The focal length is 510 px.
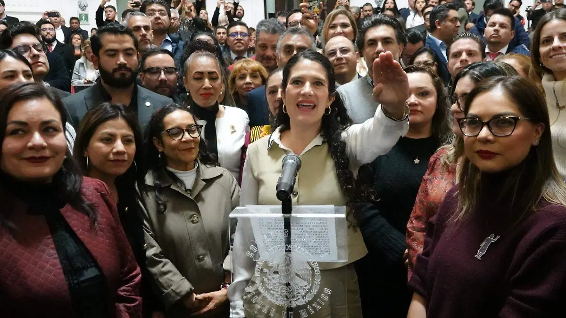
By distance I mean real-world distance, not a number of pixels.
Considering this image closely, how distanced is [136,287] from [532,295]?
129 cm

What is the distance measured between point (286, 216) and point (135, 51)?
2259 millimetres

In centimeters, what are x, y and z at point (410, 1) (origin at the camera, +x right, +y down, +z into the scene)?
(214, -265, 859)

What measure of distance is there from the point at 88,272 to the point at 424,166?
140 centimetres

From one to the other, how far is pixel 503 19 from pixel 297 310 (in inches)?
151

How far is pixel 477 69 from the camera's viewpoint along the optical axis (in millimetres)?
2119

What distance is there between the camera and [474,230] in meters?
1.35

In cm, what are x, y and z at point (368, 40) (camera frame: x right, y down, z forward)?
(51, -70, 302)

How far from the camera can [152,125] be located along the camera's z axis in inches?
94.4

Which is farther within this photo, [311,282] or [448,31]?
[448,31]

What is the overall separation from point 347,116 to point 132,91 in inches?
63.4

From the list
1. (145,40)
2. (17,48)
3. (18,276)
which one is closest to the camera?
(18,276)

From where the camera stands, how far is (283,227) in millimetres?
1273

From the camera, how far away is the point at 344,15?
4.05m

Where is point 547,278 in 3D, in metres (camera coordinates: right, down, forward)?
(0.61, 0.27, 1.17)

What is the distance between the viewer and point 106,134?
2135mm

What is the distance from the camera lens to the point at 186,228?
218 cm

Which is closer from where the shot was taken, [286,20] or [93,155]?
[93,155]

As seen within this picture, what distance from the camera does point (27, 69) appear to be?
257 centimetres

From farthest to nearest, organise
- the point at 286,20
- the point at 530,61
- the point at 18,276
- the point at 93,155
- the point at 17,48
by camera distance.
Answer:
the point at 286,20
the point at 17,48
the point at 530,61
the point at 93,155
the point at 18,276

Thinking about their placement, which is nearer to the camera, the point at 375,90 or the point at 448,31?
the point at 375,90

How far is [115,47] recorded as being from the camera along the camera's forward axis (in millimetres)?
3078

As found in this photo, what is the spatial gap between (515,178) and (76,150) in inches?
67.5
